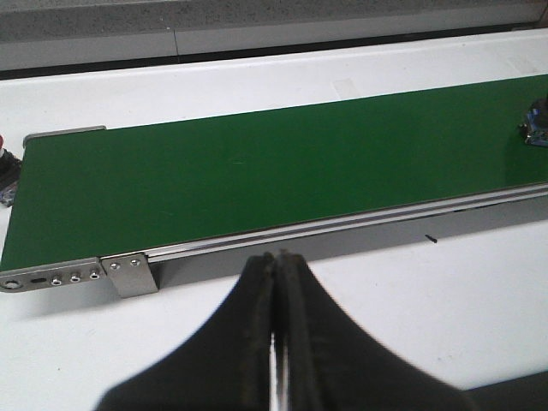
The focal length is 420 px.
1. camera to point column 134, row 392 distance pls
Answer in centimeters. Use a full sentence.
Point column 134, row 392 is at a depth of 5.9 cm.
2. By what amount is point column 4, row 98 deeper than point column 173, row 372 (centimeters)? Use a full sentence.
The depth of point column 4, row 98 exceeds that of point column 173, row 372 by 49.0 cm.
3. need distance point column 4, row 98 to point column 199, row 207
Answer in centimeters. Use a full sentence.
The segment joining point column 4, row 98 and point column 199, row 207 has a length of 36.7 cm.
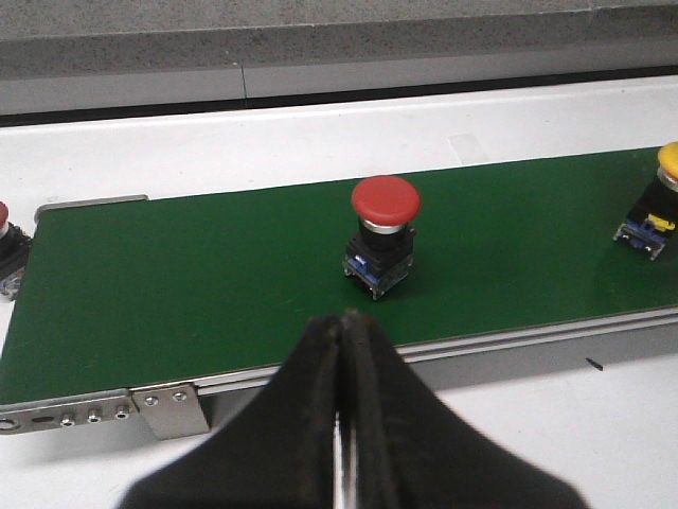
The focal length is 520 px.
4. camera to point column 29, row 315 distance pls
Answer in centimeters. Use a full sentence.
Point column 29, row 315 is at a depth of 31.8 cm.
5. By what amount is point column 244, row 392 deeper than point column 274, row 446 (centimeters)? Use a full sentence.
The depth of point column 244, row 392 exceeds that of point column 274, row 446 by 29.3 cm.
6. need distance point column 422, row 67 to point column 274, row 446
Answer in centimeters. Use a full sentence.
The segment joining point column 422, row 67 and point column 274, row 446 has a length of 56.0 cm.
